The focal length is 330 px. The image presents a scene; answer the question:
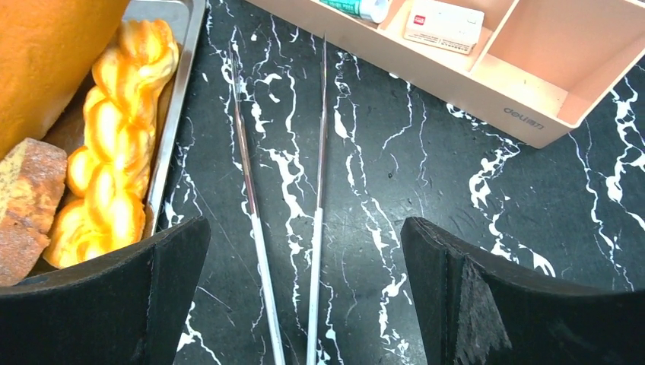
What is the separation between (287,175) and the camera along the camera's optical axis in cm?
27.4

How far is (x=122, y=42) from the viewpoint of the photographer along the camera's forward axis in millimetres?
280

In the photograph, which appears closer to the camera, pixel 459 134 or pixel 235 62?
pixel 459 134

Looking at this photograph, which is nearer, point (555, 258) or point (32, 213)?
point (32, 213)

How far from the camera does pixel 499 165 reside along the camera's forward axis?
26.8 cm

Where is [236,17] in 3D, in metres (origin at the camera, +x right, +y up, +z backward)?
(-0.083, 0.163, -0.316)

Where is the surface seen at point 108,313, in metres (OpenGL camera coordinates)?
(-0.051, -0.030, -0.077)

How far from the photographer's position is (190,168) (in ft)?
0.917

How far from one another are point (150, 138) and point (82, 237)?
0.091 meters

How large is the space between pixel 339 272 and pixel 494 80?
0.210 meters

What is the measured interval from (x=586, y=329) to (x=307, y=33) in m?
0.309

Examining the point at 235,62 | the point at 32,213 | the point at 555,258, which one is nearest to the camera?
the point at 32,213

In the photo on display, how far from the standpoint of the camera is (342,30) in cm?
27.9

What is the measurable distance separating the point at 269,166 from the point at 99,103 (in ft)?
0.478

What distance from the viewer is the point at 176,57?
0.293 meters

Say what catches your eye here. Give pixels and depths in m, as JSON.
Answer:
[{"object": "braided loaf", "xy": [115, 152], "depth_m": 0.256}]

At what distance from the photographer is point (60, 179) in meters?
0.241

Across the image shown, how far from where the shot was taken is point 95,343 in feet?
0.239
